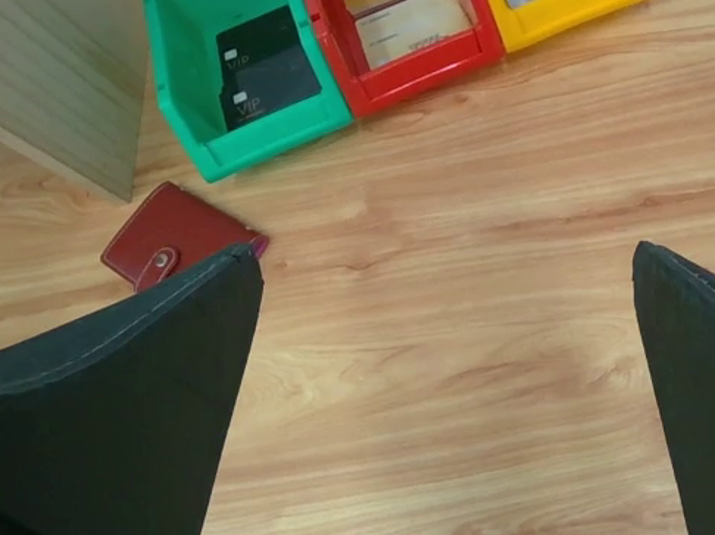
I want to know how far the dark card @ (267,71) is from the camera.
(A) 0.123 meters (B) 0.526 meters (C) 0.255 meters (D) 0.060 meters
B
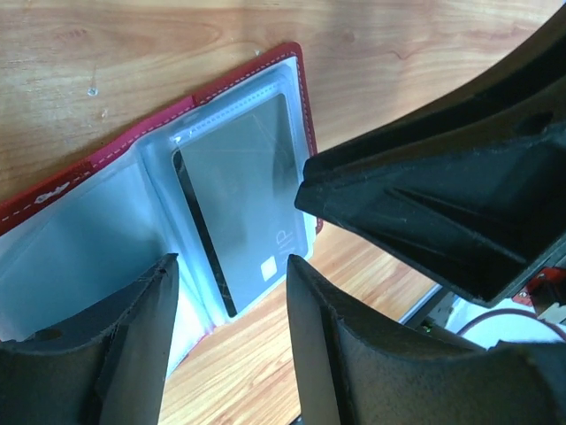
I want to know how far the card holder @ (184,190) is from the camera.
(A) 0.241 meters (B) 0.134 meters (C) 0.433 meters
B
